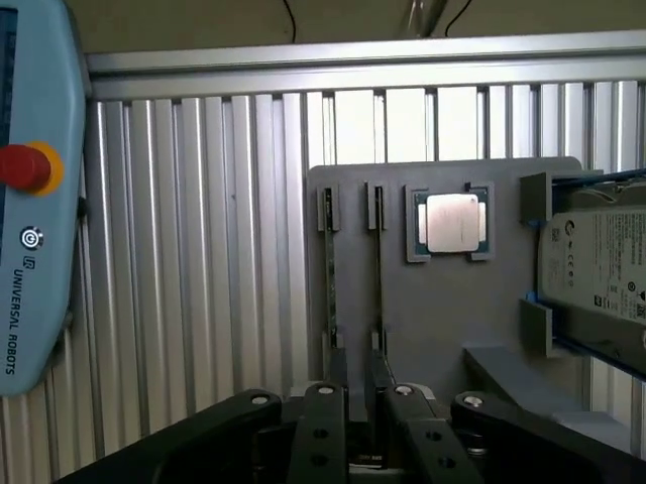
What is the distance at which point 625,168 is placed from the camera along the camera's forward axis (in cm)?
30.5

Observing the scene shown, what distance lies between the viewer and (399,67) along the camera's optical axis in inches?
12.19

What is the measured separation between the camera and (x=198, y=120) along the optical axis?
0.319 meters

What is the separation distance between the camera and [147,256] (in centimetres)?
32.5

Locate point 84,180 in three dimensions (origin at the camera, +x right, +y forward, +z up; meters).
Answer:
(-0.196, 0.324, 0.054)

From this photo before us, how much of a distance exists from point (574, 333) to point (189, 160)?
30.6cm

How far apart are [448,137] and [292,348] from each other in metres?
0.208

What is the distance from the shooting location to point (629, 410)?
31.4 centimetres

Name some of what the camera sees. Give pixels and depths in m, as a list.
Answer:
- holder (444,314): 0.306 m

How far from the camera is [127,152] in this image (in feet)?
1.059

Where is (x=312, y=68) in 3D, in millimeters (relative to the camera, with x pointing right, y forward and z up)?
(-8, 314, 142)

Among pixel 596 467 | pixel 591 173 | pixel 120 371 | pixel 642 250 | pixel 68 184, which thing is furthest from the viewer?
pixel 120 371

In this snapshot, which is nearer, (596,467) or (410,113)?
(596,467)

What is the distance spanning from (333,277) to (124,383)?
0.196m

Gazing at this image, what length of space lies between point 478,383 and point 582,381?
8.6cm

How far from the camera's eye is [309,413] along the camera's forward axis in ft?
0.310

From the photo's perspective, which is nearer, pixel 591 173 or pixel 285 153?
pixel 591 173

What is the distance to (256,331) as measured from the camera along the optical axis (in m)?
0.323
